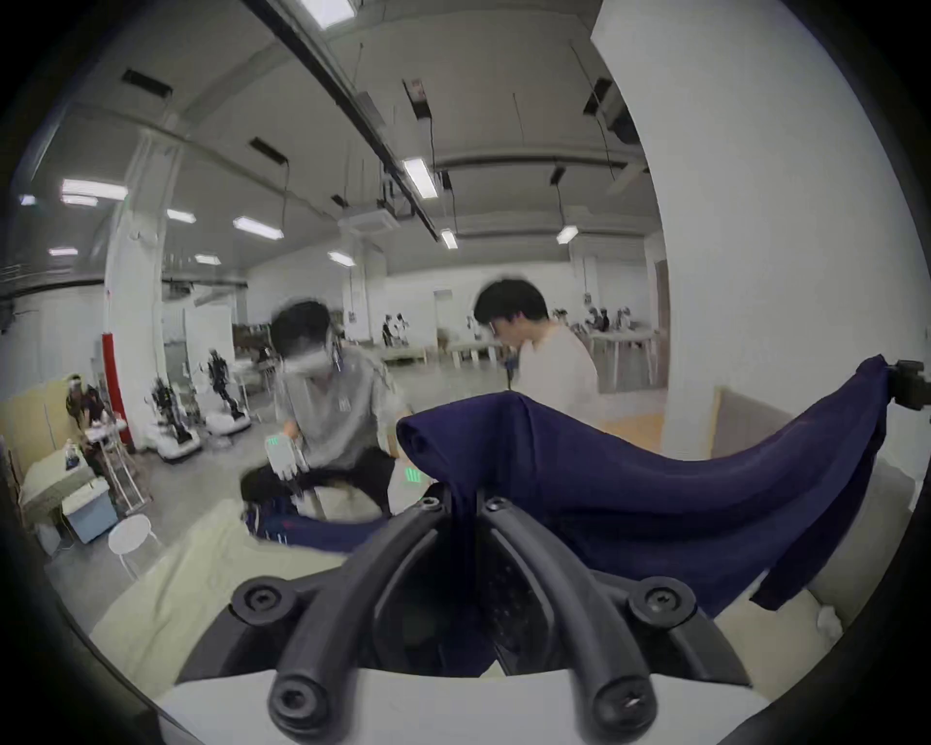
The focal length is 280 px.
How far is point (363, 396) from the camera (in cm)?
107.2
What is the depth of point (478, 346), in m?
7.76
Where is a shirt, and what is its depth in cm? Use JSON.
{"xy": [557, 371], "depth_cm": 83.7}
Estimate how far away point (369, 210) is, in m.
4.38
